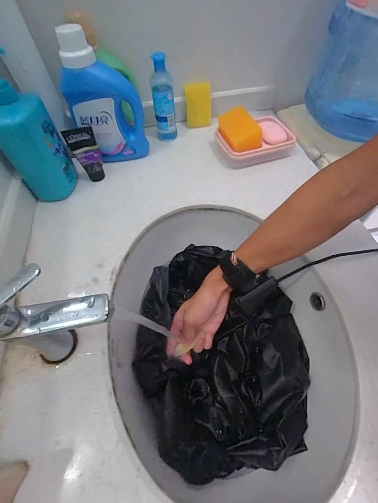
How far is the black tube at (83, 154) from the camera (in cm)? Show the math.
Opposite edges: (75, 128), (95, 182)
Real size ≈ 11.5 cm
Size in pixels = √((95 − 75)² + (182 − 128)²) = 58 px
Focal length ≈ 240 px
Depth = focal length × real size / size in pixels = 240 × 11.5 / 58 = 47.6 cm
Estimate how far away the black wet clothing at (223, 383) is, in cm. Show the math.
Opposite edges: (208, 246), (208, 483)
Real size ≈ 41.0 cm
Size in pixels = 483 − 246 = 237 px
Depth = focal length × real size / size in pixels = 240 × 41.0 / 237 = 41.5 cm
